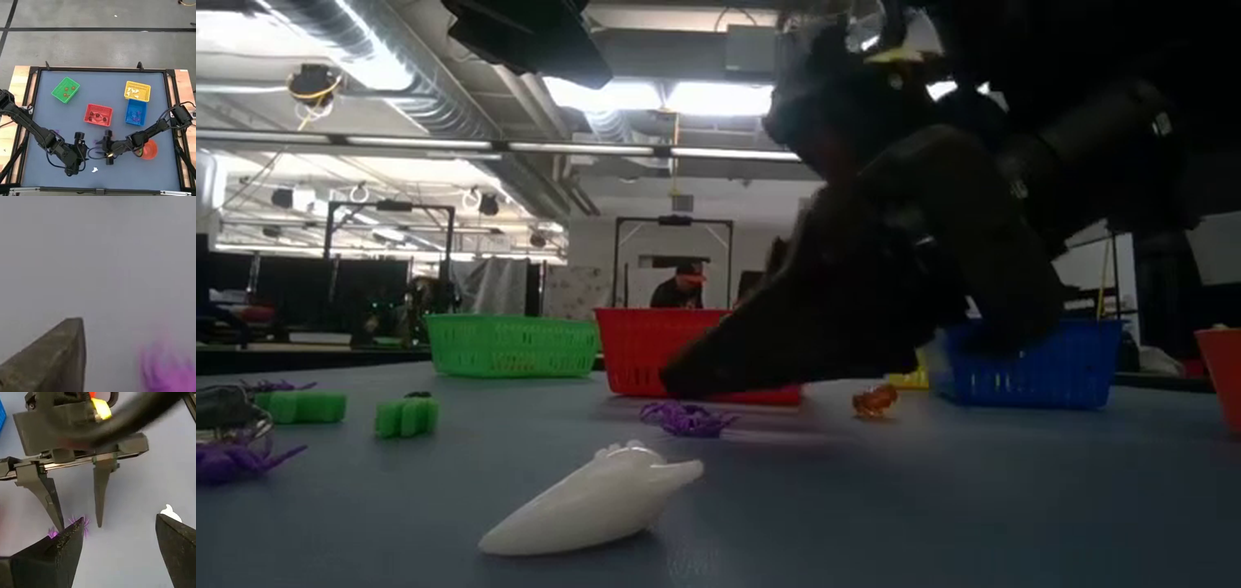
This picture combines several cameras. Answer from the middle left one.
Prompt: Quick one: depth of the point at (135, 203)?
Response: 16.5 centimeters

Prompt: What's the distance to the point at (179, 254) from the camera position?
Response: 15.0 centimeters

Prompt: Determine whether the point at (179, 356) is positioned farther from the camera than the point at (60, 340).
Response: yes

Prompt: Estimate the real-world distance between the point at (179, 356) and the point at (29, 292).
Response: 5.1 centimeters

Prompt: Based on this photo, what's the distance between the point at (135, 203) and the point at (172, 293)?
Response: 4.4 centimeters

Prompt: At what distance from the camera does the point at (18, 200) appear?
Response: 16.6 centimeters

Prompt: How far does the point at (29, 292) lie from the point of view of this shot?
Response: 14.1 centimeters

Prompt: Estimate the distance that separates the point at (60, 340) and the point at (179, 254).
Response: 7.3 centimeters

